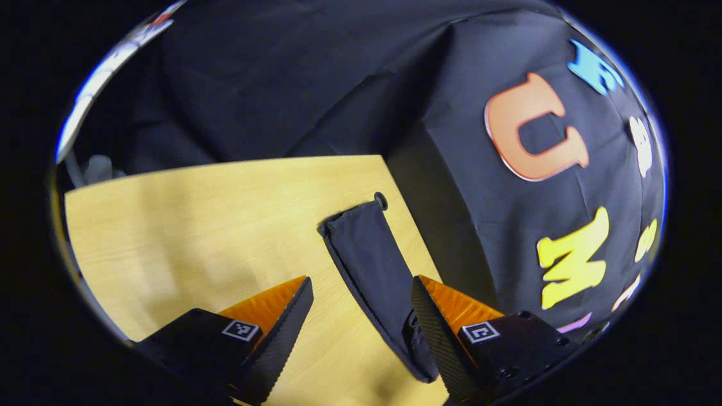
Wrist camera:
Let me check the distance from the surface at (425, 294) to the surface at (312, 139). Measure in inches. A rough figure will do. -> Roughly 27 inches.
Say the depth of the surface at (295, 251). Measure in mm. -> Roughly 358 millimeters.
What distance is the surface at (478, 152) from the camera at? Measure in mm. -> Roughly 464 millimeters.
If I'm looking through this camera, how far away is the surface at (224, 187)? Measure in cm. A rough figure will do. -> Roughly 31 centimeters.
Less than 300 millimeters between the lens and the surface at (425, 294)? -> Yes.
